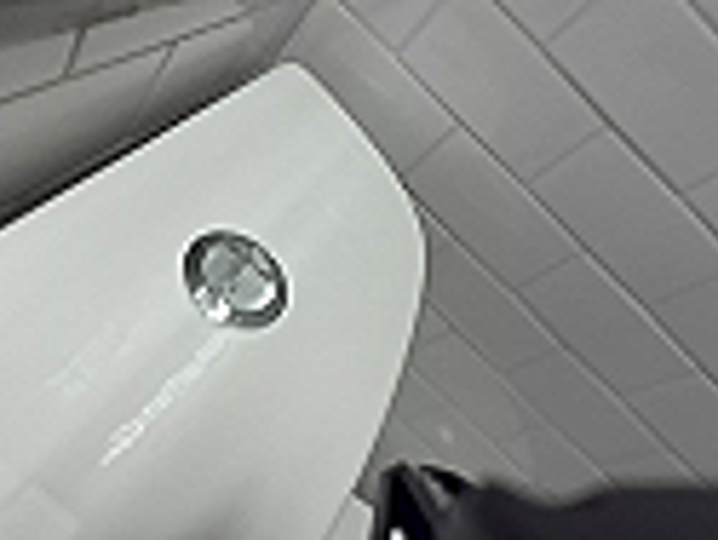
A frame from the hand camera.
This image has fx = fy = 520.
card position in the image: Not in view
depth of the flush button: 264 mm
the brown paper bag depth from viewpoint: Not in this picture
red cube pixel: Not in view
